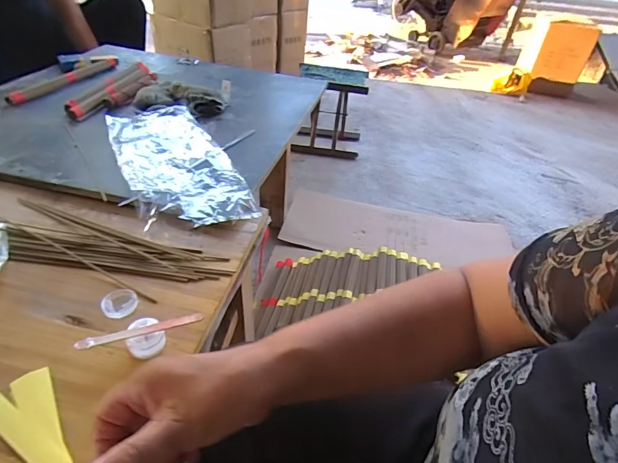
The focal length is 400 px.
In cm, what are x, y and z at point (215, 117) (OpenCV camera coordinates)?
(-20.1, -24.4, 84.7)

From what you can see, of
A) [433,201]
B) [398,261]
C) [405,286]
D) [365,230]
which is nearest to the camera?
[405,286]

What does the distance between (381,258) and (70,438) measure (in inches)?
28.97

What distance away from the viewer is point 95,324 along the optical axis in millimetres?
442

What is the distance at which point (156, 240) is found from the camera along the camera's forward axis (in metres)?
0.548

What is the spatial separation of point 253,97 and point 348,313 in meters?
0.810

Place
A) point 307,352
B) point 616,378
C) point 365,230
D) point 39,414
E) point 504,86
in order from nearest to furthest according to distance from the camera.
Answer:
point 616,378 → point 307,352 → point 39,414 → point 365,230 → point 504,86

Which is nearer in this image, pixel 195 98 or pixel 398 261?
pixel 195 98

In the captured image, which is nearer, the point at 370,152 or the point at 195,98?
the point at 195,98

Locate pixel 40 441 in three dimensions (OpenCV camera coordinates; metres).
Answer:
(-0.231, 0.181, 0.340)

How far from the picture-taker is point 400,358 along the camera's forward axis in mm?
296

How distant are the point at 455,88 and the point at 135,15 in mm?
1834

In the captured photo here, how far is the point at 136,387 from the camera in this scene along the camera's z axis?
0.239m

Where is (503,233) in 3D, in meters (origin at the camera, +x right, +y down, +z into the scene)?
(0.653, 0.006, 1.327)

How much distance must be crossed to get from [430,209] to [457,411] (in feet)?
4.041

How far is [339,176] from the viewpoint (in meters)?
1.552

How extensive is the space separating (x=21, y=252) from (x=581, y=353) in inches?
23.60

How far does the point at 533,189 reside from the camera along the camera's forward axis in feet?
5.162

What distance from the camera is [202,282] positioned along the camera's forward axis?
50.1cm

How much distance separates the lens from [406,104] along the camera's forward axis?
7.110 ft

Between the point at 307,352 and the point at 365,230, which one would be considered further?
the point at 365,230

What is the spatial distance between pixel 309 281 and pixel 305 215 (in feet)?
0.971

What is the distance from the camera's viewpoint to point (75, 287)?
0.477 m
